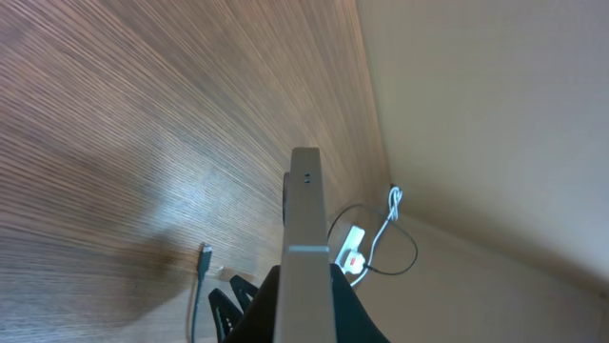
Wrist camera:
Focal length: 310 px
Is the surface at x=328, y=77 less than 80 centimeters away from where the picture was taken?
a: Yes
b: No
a

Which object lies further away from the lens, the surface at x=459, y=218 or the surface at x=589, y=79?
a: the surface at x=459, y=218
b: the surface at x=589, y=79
a

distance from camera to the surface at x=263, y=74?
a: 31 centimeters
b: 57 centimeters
a

